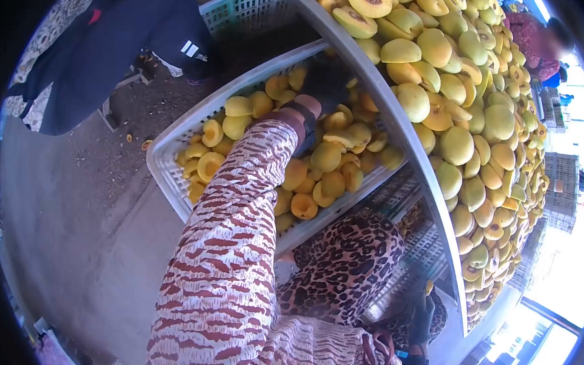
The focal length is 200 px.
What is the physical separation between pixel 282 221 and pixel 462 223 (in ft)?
1.333

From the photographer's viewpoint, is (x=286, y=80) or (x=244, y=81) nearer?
(x=244, y=81)

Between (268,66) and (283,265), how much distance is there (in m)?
0.618

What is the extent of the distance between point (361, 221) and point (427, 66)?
0.300 metres

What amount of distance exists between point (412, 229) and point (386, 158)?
557 millimetres

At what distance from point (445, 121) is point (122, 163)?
0.934m

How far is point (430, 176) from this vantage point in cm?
26.2

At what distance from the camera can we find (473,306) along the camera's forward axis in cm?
36.2

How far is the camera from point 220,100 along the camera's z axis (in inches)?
15.11

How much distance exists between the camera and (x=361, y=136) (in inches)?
16.45

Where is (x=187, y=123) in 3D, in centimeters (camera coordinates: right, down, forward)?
(-21.5, -12.3, 36.7)

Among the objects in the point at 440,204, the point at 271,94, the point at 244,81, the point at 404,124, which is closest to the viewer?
the point at 404,124

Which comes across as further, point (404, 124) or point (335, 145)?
point (335, 145)

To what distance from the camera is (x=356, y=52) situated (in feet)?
0.725

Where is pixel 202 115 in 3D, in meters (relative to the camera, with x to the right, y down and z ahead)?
(-0.192, -0.144, 0.392)

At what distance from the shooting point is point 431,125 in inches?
10.31

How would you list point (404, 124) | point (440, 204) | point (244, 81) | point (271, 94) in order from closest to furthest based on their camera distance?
point (404, 124) < point (440, 204) < point (244, 81) < point (271, 94)

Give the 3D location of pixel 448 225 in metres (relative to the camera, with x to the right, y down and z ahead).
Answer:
(0.283, 0.074, 0.283)

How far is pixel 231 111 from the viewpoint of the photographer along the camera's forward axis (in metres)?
0.389

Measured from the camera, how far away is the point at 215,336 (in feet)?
0.296

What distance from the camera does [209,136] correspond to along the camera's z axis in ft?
1.418

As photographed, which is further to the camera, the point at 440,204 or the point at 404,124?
the point at 440,204

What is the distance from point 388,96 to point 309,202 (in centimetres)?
29.5
